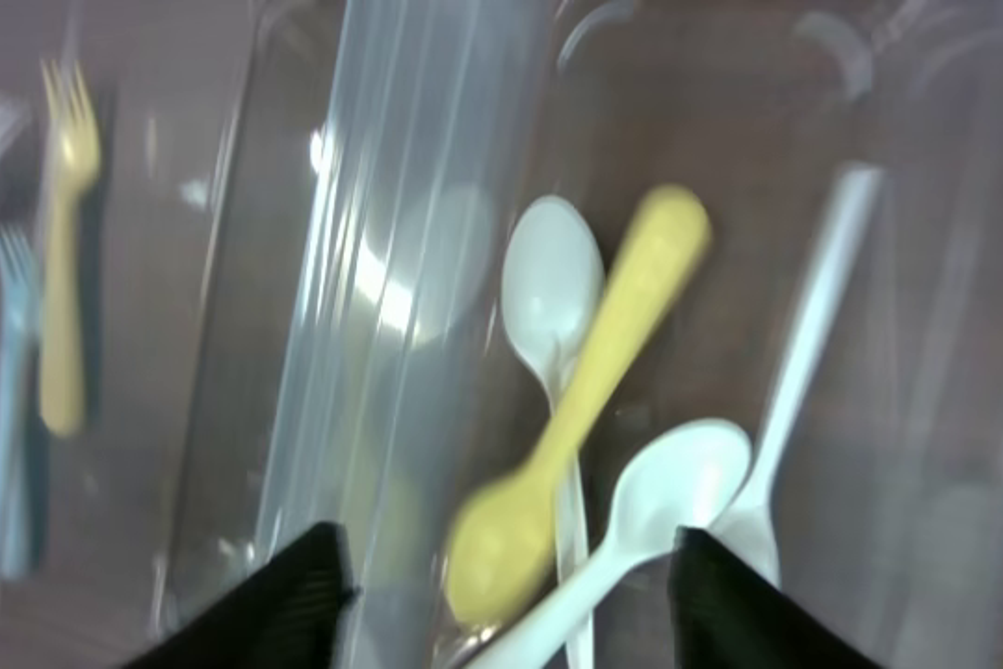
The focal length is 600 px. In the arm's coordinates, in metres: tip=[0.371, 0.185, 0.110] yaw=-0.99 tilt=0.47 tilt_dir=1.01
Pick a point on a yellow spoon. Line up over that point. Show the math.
Yellow spoon: at (500, 539)
Spot straight below the gripper: (576, 437)
Gap right in the image ≈ -0.024 m
Gap up in the image ≈ -0.035 m
Image right, in the arm's axes = (cos(yaw), sin(yaw)) = (cos(-0.99), sin(-0.99)) = (0.549, -0.836)
Image up, in the arm's axes = (-sin(yaw), cos(yaw)) = (0.836, 0.549)
Move = gap right × image right + gap up × image up = -0.024 × (0.549, -0.836) + (-0.035) × (0.836, 0.549) = (-0.042, 0.001) m
New position = tip + move = (0.371, 0.185) + (-0.042, 0.001) = (0.329, 0.186) m
Distance to move = √((-0.042)² + 0.001²) = 0.042 m
Lined up already (within 0.02 m)? 0.042 ≥ 0.02, so no
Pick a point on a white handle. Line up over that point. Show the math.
White handle: at (528, 643)
Spot straight below the gripper: (576, 437)
Gap right in the image ≈ -0.015 m
Gap up in the image ≈ -0.072 m
Image right, in the arm's axes = (cos(yaw), sin(yaw)) = (cos(-0.99), sin(-0.99)) = (0.549, -0.836)
Image up, in the arm's axes = (-sin(yaw), cos(yaw)) = (0.836, 0.549)
Move = gap right × image right + gap up × image up = -0.015 × (0.549, -0.836) + (-0.072) × (0.836, 0.549) = (-0.068, -0.027) m
New position = tip + move = (0.371, 0.185) + (-0.068, -0.027) = (0.303, 0.158) m
Distance to move = √((-0.068)² + (-0.027)²) = 0.073 m
Lined up already (within 0.02 m)? 0.073 ≥ 0.02, so no
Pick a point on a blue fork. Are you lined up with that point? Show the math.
Blue fork: at (17, 519)
Spot straight below the gripper: (576, 437)
Gap right in the image ≈ -0.255 m
Gap up in the image ≈ -0.053 m
Image right, in the arm's axes = (cos(yaw), sin(yaw)) = (cos(-0.99), sin(-0.99)) = (0.549, -0.836)
Image up, in the arm's axes = (-sin(yaw), cos(yaw)) = (0.836, 0.549)
Move = gap right × image right + gap up × image up = -0.255 × (0.549, -0.836) + (-0.053) × (0.836, 0.549) = (-0.184, 0.184) m
New position = tip + move = (0.371, 0.185) + (-0.184, 0.184) = (0.187, 0.369) m
Distance to move = √((-0.184)² + 0.184²) = 0.260 m
Lined up (within 0.02 m)? 0.260 ≥ 0.02, so no
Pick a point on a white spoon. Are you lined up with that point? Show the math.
White spoon: at (682, 480)
Spot straight below the gripper: (576, 437)
Gap right in the image ≈ 0.034 m
Gap up in the image ≈ -0.010 m
Image right, in the arm's axes = (cos(yaw), sin(yaw)) = (cos(-0.99), sin(-0.99)) = (0.549, -0.836)
Image up, in the arm's axes = (-sin(yaw), cos(yaw)) = (0.836, 0.549)
Move = gap right × image right + gap up × image up = 0.034 × (0.549, -0.836) + (-0.010) × (0.836, 0.549) = (0.010, -0.034) m
New position = tip + move = (0.371, 0.185) + (0.010, -0.034) = (0.381, 0.151) m
Distance to move = √(0.010² + (-0.034)²) = 0.035 m
Lined up (within 0.02 m)? 0.035 ≥ 0.02, so no
